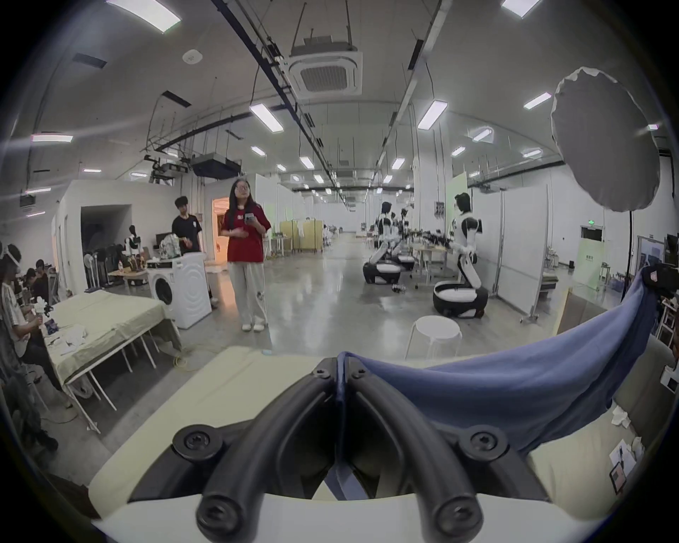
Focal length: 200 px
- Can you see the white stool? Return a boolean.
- true
